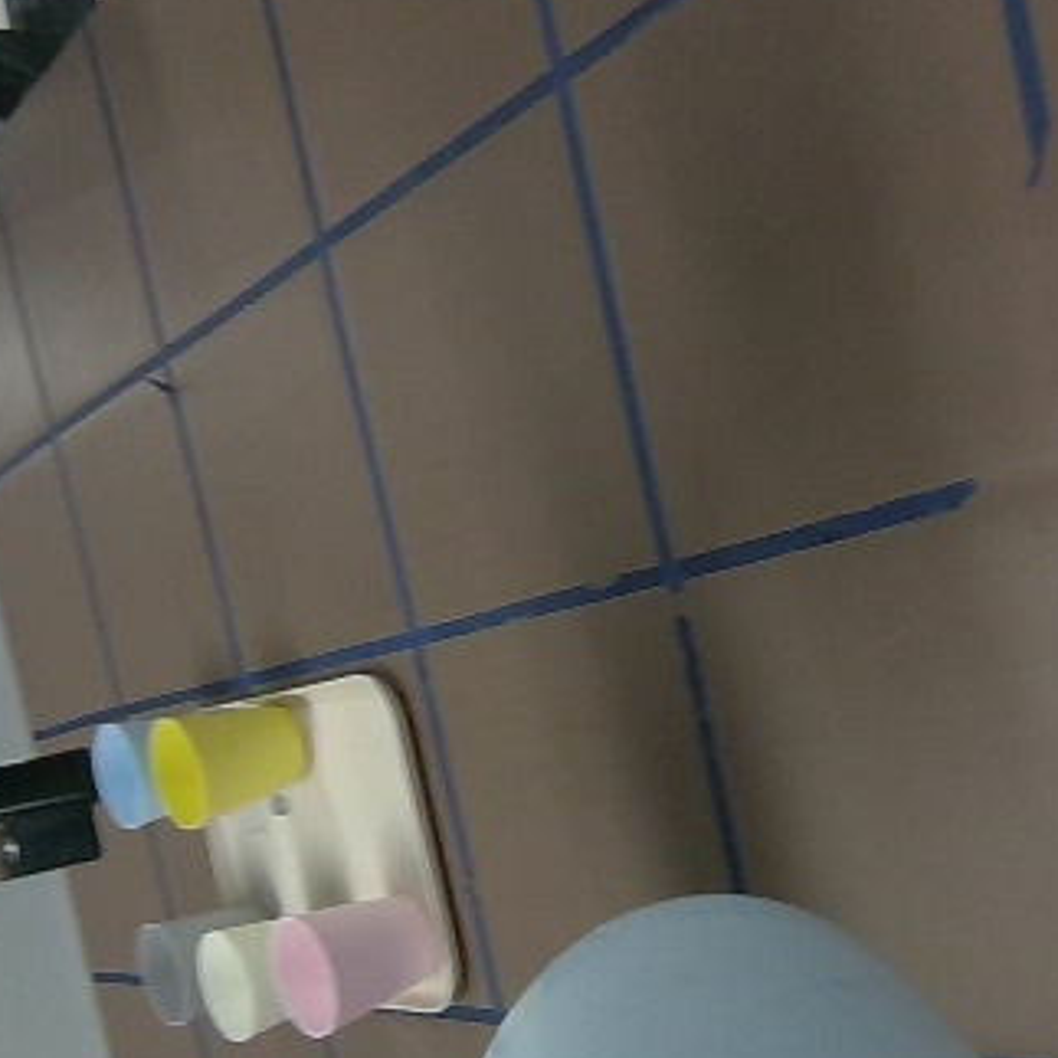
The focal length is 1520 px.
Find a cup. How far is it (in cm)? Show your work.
Position in the image: (217, 761)
Endpoints: (151, 777), (309, 752)
Size in pixels = sqrt((309 - 151)^2 + (777 - 752)^2) = 160 px
Real size: about 10.8 cm
Depth = focal length * real size / size in pixels = 1520 * 10.8 / 160 = 102.6 cm
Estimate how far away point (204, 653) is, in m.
1.14
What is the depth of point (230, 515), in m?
1.06
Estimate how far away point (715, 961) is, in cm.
17.0
